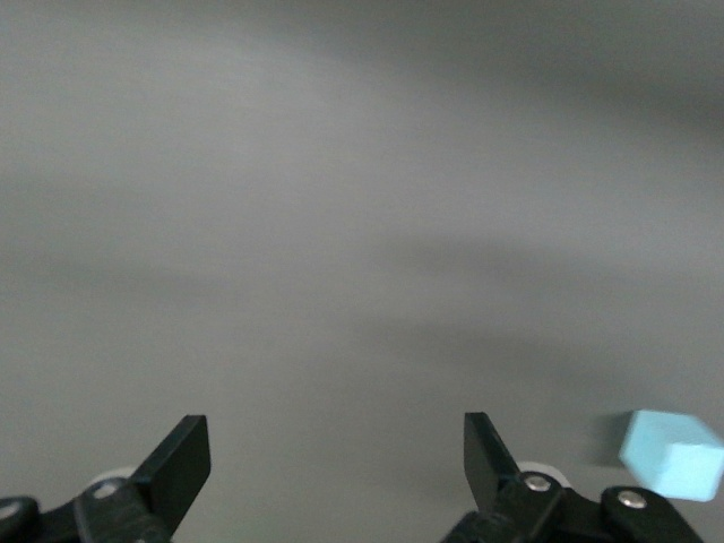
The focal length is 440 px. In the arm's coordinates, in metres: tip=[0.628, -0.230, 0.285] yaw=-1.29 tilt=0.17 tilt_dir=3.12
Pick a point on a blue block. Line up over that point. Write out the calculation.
Blue block: pixel (671, 453)
Spot straight below the gripper: (369, 269)
Gap right in the image: about 0.293 m
Gap up in the image: about -0.176 m
Image right, in the arm's axes = (cos(yaw), sin(yaw)) = (cos(-1.29), sin(-1.29)) = (0.277, -0.961)
Image up, in the arm's axes = (-sin(yaw), cos(yaw)) = (0.961, 0.277)
Move = gap right * image right + gap up * image up = 0.293 * (0.277, -0.961) + (-0.176) * (0.961, 0.277) = (-0.088, -0.330) m
Target = tip + move = (0.628, -0.230) + (-0.088, -0.330) = (0.540, -0.560) m
Length of the move = sqrt((-0.088)^2 + (-0.330)^2) = 0.342 m
Lined up before the move (within 0.02 m)? 0.342 >= 0.02, so no
